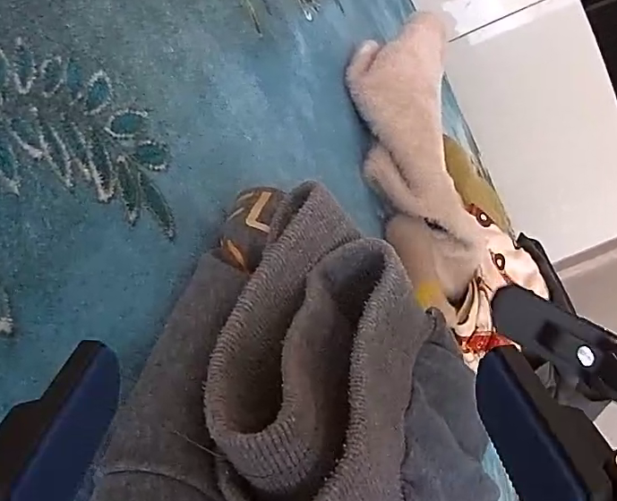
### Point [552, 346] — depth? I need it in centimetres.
Somewhere near 18.7 cm.

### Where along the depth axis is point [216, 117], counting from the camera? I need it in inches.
10.9 in.

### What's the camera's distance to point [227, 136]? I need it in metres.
It's roughly 0.281 m from the lens.

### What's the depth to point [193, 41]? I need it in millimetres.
285 mm.

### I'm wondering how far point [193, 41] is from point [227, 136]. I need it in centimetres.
About 6.0 cm, straight-line.

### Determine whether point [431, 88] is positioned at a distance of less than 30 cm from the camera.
no

